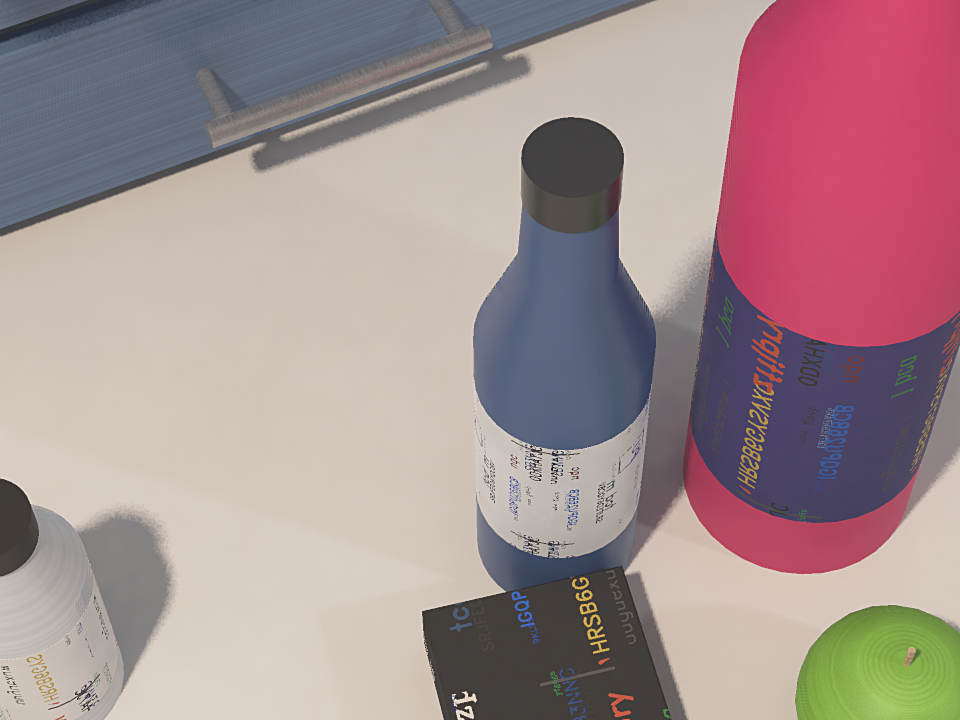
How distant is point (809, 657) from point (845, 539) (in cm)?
6.2

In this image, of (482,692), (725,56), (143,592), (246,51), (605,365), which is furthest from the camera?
(725,56)

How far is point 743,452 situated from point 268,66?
26.8cm

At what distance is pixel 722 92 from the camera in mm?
928

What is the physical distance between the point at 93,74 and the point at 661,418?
261mm

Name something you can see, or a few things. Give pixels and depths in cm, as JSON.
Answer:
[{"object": "bottle", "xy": [562, 372], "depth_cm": 66.6}]

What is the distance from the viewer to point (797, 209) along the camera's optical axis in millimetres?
625

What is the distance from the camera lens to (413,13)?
0.884 m

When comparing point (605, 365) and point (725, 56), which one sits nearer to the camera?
point (605, 365)

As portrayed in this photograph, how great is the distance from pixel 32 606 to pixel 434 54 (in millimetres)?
293

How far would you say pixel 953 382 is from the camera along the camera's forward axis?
845mm

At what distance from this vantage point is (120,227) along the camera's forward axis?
2.921 ft

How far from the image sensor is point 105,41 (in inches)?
32.19

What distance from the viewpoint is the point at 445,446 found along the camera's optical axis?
83.0 centimetres

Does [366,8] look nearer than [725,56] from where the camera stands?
Yes

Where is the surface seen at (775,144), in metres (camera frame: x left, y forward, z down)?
(-0.086, 0.613, -0.063)

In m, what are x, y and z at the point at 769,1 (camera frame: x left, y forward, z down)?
(-0.131, 0.958, -0.162)

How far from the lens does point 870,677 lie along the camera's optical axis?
2.327 ft
